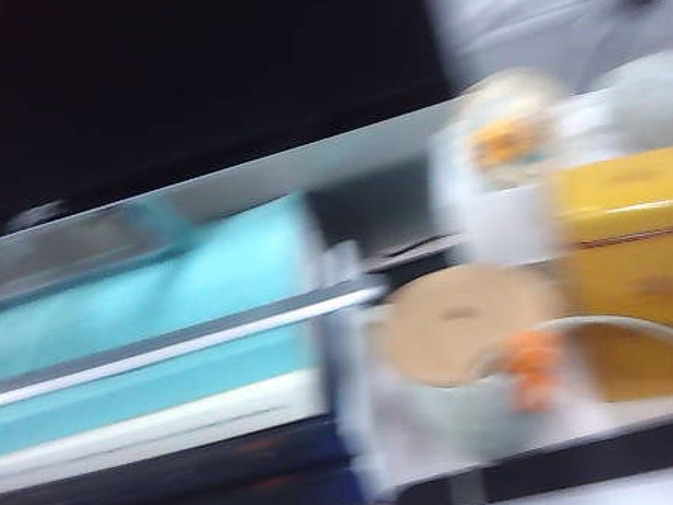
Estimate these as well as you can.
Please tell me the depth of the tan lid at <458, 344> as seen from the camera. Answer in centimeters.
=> 37.2 cm.
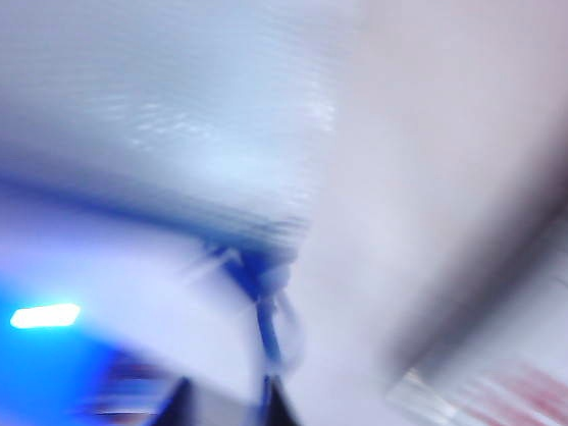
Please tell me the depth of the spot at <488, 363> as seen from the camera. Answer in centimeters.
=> 19.4 cm.
